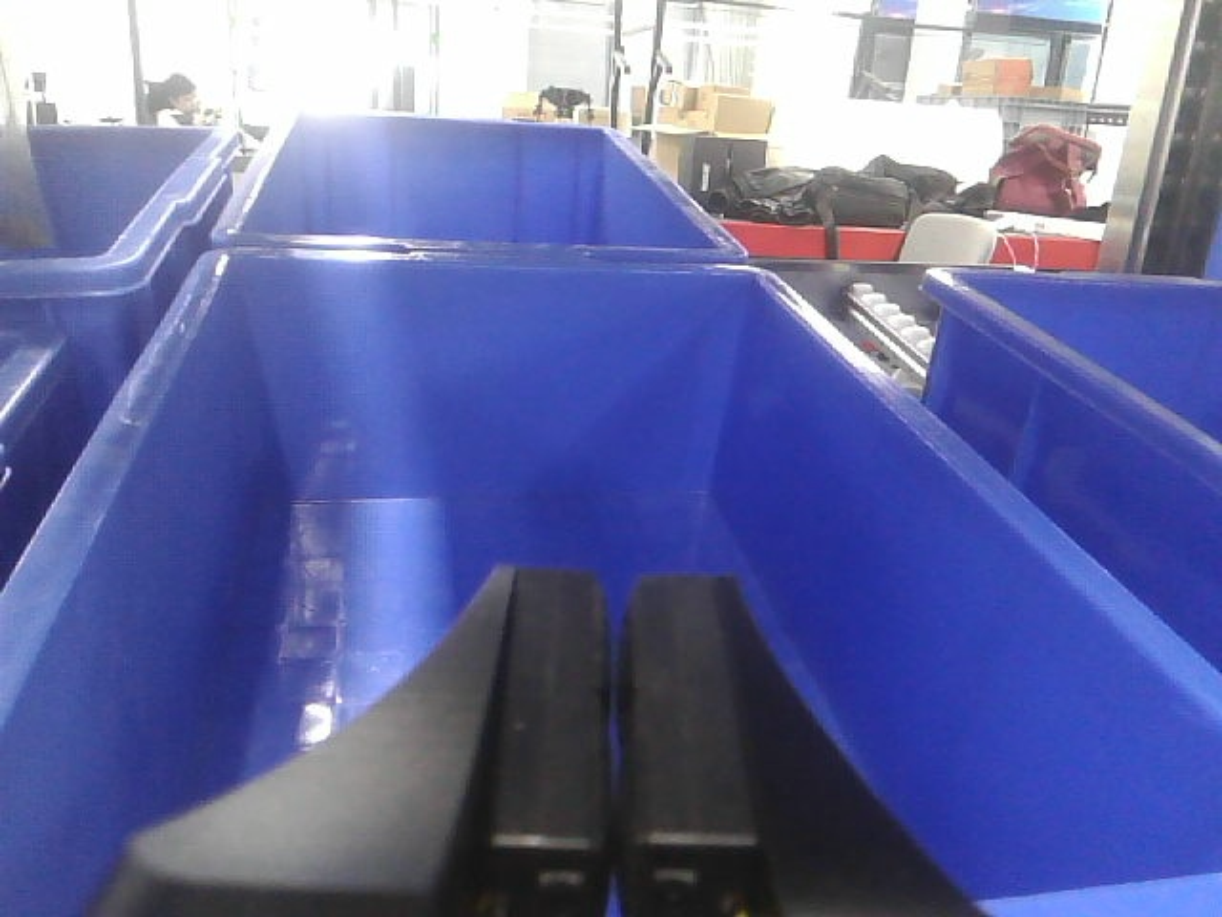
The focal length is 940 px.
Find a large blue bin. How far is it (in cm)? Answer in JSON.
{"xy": [388, 182], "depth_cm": 97.8}
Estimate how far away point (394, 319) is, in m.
0.572
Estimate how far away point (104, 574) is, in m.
0.304
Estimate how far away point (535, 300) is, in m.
0.584
